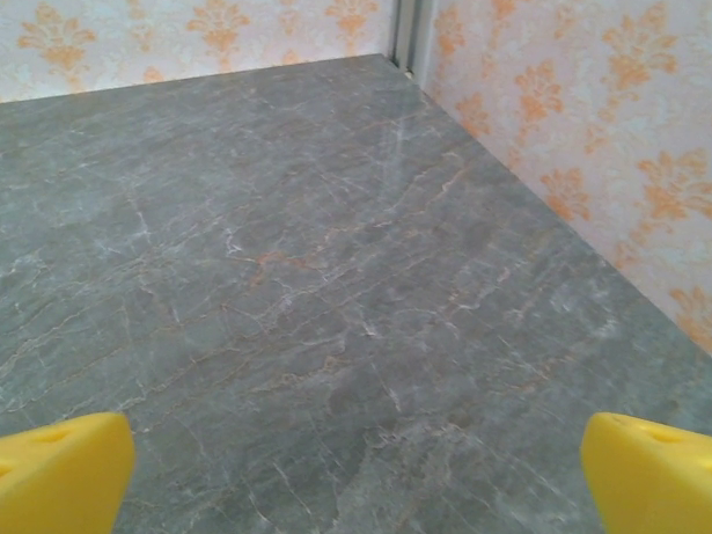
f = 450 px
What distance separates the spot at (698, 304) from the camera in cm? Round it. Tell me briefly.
Estimated at 30 cm.
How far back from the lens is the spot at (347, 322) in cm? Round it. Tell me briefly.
Looks like 25 cm.
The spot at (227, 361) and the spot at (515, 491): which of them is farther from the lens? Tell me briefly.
The spot at (227, 361) is further.
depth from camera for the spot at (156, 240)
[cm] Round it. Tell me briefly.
I'd estimate 29 cm.
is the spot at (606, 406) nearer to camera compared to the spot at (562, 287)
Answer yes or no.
Yes.
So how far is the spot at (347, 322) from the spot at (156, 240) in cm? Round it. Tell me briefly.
Estimated: 13 cm.
